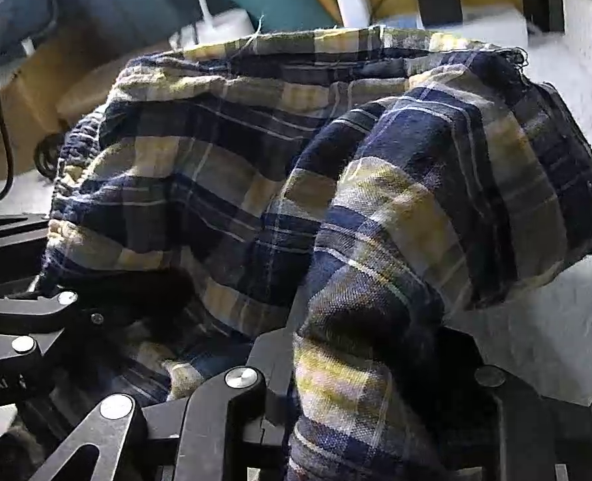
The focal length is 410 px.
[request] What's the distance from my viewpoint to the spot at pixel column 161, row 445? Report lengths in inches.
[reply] 2.9 in.
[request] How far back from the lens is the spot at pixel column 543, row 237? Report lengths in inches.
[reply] 3.5 in.
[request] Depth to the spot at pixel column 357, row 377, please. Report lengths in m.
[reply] 0.075 m.
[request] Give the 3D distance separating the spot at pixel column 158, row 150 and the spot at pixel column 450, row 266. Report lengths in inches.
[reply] 3.9 in.
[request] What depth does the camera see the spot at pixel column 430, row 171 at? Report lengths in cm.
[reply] 8.4 cm.
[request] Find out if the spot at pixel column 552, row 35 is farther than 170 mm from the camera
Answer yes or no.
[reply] Yes.
